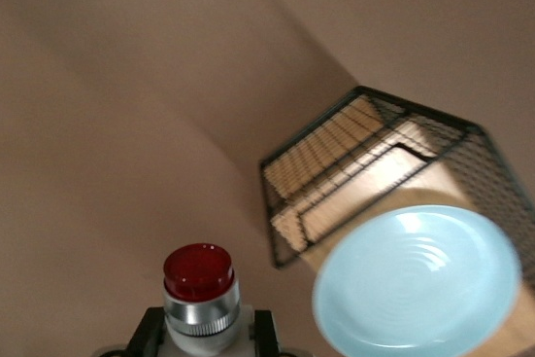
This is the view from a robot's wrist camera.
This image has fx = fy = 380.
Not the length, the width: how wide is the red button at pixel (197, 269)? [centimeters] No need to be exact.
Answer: 2
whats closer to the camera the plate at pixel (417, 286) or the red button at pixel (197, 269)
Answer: red button
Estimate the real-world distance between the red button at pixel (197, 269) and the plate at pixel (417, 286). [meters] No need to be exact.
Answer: 0.32
